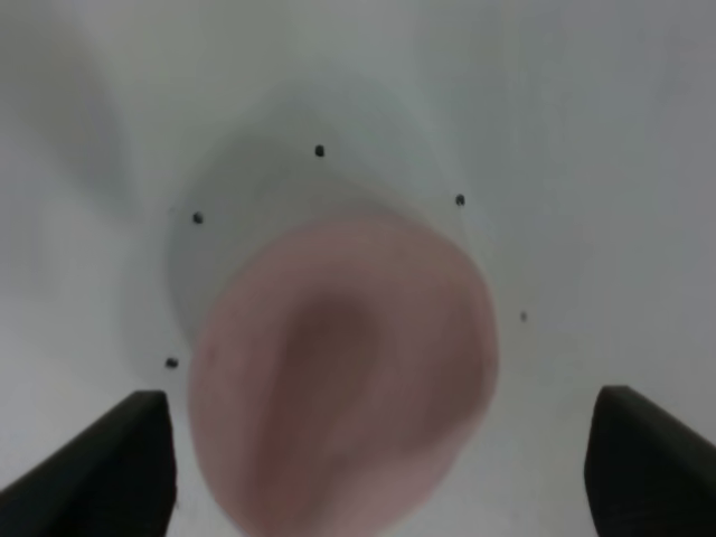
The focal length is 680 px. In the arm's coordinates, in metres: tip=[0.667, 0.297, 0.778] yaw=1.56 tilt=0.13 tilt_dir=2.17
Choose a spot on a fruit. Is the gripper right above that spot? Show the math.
Fruit: at (341, 375)
Spot straight below the gripper: (357, 337)
Error right in the picture ~ -0.005 m
Error up in the picture ~ -0.009 m
Picture right, in the arm's axes = (cos(yaw), sin(yaw)) = (cos(1.56), sin(1.56)) = (0.011, 1.000)
Picture up, in the arm's axes = (-sin(yaw), cos(yaw)) = (-1.000, 0.011)
Move = error right * picture right + error up * picture up = -0.005 * (0.011, 1.000) + (-0.009) * (-1.000, 0.011) = (0.009, -0.005) m
Goal = tip + move = (0.667, 0.297) + (0.009, -0.005) = (0.676, 0.292) m
Length of the move = sqrt(0.009**2 + (-0.005)**2) = 0.010 m
Lined up (within 0.02 m)? 0.010 < 0.02, so yes
